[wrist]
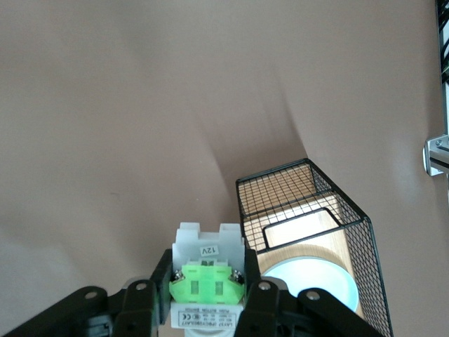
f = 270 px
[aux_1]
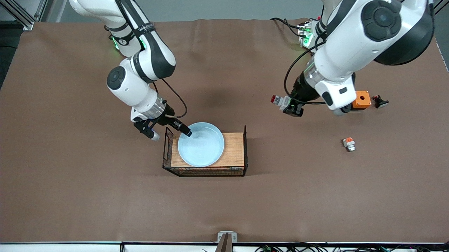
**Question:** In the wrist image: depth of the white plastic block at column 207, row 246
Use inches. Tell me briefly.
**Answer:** 5.5 inches, roughly.

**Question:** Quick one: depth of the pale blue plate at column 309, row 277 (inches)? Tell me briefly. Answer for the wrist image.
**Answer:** 17.5 inches or so.

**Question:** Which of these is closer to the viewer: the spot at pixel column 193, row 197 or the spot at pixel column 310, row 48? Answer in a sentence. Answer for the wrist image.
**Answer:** The spot at pixel column 310, row 48 is in front.

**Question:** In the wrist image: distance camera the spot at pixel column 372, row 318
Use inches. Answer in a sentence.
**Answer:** Its depth is about 18.2 inches.

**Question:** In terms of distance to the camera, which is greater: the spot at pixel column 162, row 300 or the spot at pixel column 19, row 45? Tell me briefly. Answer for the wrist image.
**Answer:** the spot at pixel column 19, row 45

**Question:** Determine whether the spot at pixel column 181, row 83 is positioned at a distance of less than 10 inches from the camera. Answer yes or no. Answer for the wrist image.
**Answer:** No

